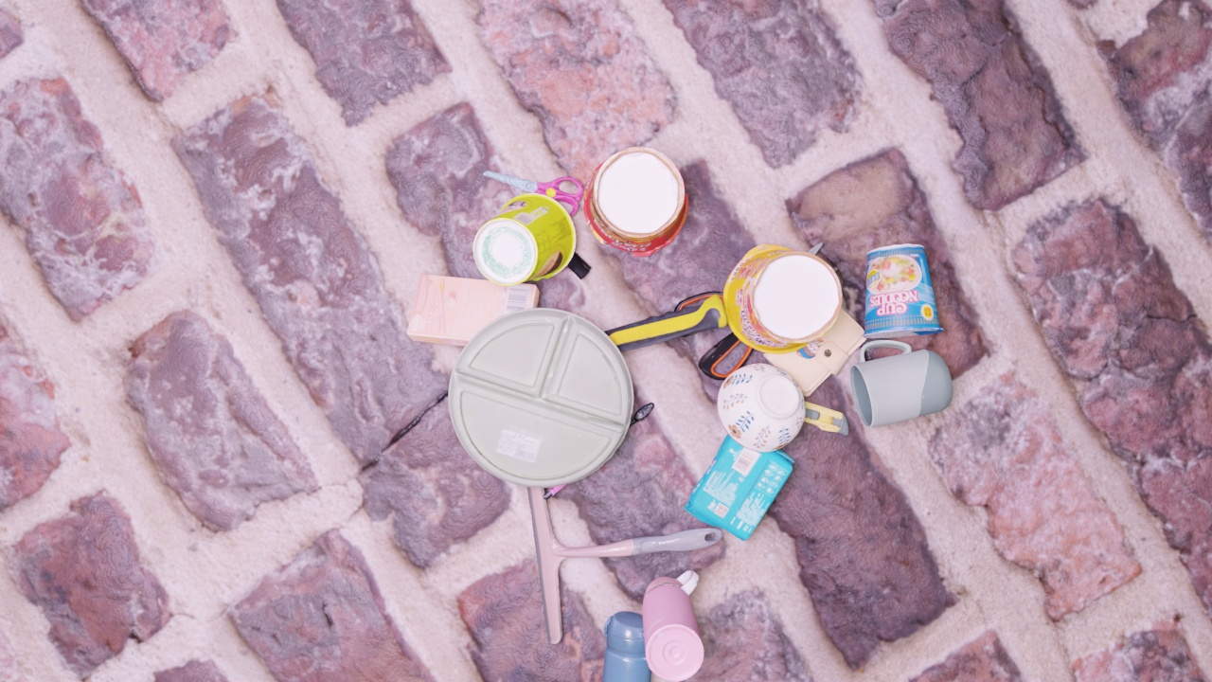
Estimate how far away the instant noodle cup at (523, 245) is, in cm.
106.3
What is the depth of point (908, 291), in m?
1.05
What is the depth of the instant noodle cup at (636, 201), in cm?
108.2
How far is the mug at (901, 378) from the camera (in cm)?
110.9
